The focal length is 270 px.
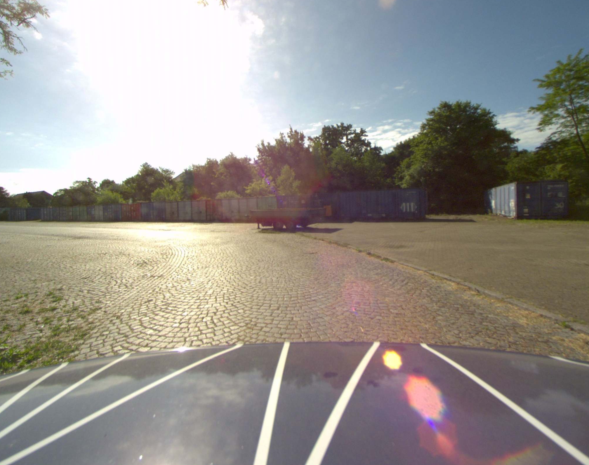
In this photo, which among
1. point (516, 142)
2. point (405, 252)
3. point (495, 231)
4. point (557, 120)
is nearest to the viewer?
point (405, 252)

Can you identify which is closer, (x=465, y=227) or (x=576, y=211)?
(x=465, y=227)

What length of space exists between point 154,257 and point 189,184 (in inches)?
2270

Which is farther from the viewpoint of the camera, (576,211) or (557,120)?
(557,120)

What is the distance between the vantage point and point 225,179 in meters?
49.5

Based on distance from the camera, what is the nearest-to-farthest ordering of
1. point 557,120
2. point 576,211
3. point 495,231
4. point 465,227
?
1. point 495,231
2. point 465,227
3. point 576,211
4. point 557,120

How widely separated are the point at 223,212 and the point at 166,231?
855 cm

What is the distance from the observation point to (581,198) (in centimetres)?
2212

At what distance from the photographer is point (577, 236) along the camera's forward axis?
34.6ft

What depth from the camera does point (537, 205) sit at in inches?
701

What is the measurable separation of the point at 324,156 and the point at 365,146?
3582 centimetres

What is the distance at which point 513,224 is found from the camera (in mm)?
15715

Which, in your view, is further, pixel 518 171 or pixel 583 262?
pixel 518 171

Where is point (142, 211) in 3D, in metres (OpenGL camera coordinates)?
(-21.49, 2.98, -36.71)

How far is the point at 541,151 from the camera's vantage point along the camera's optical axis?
90.8 feet

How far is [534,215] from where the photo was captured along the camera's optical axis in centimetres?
1794

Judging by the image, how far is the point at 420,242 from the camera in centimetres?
1107

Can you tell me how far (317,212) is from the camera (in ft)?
56.8

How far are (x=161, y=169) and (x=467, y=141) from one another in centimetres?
6998

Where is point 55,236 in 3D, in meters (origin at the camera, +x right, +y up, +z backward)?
(-17.32, -0.27, -18.90)

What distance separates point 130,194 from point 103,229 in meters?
53.6

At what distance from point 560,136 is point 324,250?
3506 cm

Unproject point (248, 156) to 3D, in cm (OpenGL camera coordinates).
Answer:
(-1356, 2219, -7559)
